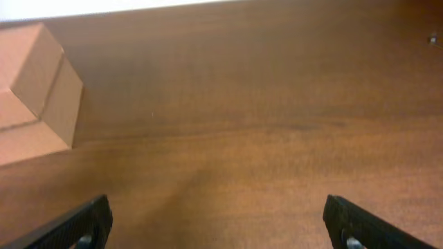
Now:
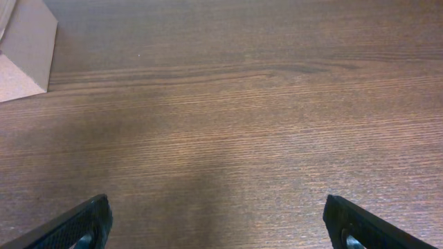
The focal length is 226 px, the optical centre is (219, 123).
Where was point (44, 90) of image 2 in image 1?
[69, 147]
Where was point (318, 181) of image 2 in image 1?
[314, 234]
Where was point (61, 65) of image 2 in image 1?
[84, 123]
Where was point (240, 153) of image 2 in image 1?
[242, 206]
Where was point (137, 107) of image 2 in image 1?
[150, 162]
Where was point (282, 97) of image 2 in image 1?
[278, 153]
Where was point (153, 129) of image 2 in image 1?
[163, 183]
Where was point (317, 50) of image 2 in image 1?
[308, 109]
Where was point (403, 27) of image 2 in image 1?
[383, 87]
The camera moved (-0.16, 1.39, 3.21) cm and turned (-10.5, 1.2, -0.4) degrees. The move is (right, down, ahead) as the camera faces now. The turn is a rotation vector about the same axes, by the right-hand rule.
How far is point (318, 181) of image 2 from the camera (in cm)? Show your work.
In image 1: (314, 234)
Lens distortion: small
With the camera's turn undone = (314, 234) rotated by (10.5, -1.2, 0.4) degrees = (302, 186)
Parallax in x = 302 - 318 = -16 px
Pixels from centre = 302 - 219 = 83 px
Depth = (focal length * move right - pixels from centre * move ahead) / parallax = (226 * (-0.16) - 83 * 3.21) / (-16) = (-36.16 - 266.43) / (-16) = -302.59 / (-16) = 18.9 cm
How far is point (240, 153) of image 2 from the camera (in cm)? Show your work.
In image 1: (242, 206)
Lens distortion: small
With the camera's turn undone = (242, 206) rotated by (10.5, -1.2, 0.4) degrees = (236, 162)
Parallax in y = 162 - 153 = 9 px, too small to triangulate
Estimated depth ≈ 20.6 cm
